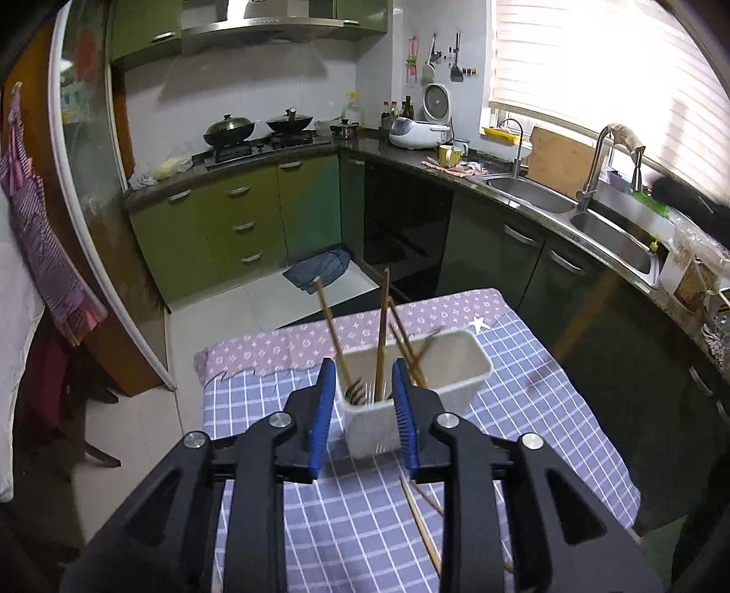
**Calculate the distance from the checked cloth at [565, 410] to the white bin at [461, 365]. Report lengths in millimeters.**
Close to 256 mm.

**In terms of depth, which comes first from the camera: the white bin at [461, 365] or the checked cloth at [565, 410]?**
I'd say the white bin.

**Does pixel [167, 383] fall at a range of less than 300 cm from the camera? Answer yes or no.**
Yes

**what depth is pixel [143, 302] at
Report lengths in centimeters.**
111 cm, roughly.

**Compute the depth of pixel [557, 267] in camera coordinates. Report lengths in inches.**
It's 28 in away.

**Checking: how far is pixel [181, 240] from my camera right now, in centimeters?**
Somewhere near 132 cm.

